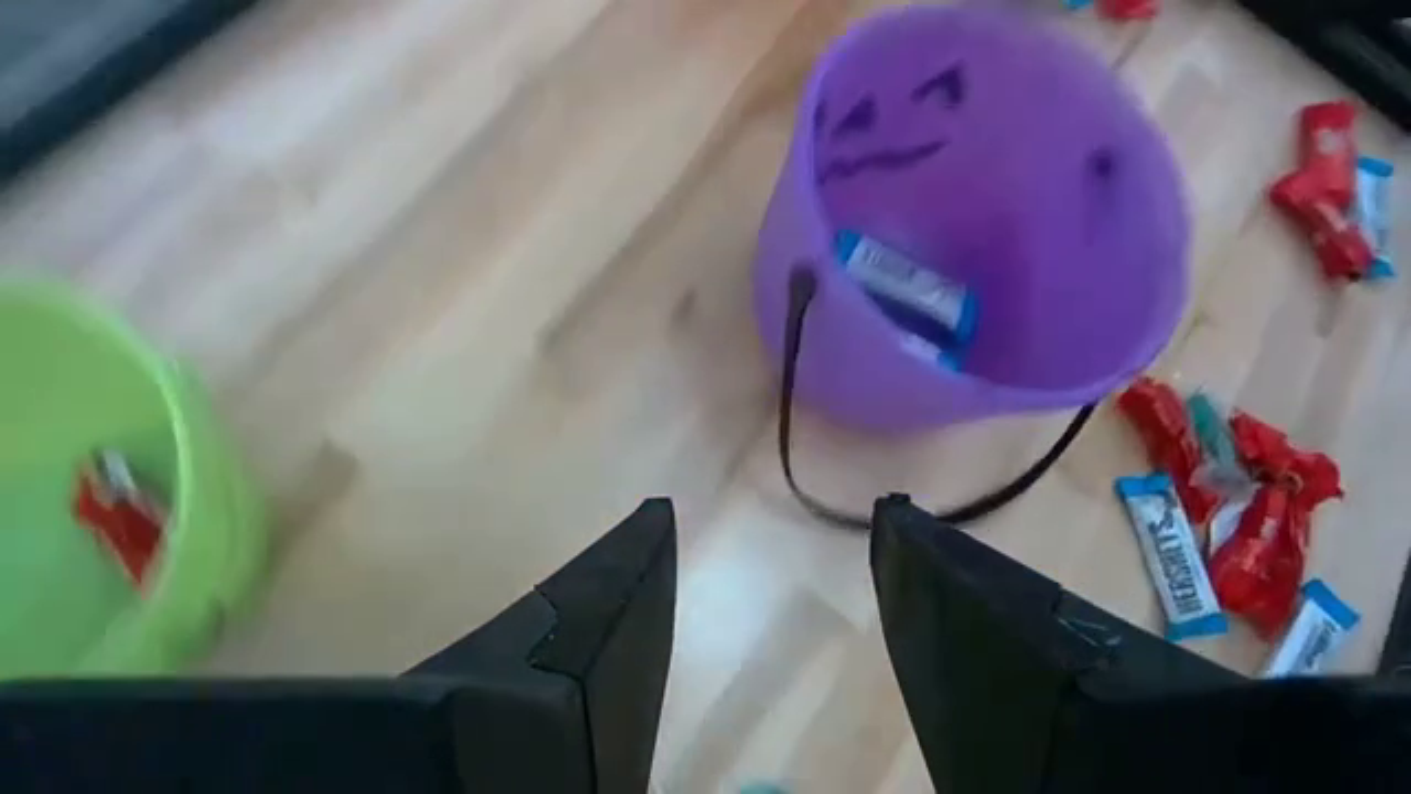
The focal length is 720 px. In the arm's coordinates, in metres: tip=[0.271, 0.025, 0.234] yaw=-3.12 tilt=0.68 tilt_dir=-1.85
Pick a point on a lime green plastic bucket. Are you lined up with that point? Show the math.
Lime green plastic bucket: pixel (95, 393)
Where the gripper would land, going straight down: (615, 592)
Gap right in the image ≈ -0.210 m
Gap up in the image ≈ 0.073 m
Image right, in the arm's axes = (cos(yaw), sin(yaw)) = (cos(-3.12), sin(-3.12)) = (-1.000, -0.022)
Image up, in the arm's axes = (-sin(yaw), cos(yaw)) = (0.022, -1.000)
Move = gap right × image right + gap up × image up = -0.210 × (-1.000, -0.022) + 0.073 × (0.022, -1.000) = (0.212, -0.068) m
Goal = tip + move = (0.271, 0.025) + (0.212, -0.068) = (0.483, -0.043) m
Length of the move = √(0.212² + (-0.068)²) = 0.223 m
Lined up (within 0.02 m)? 0.223 ≥ 0.02, so no
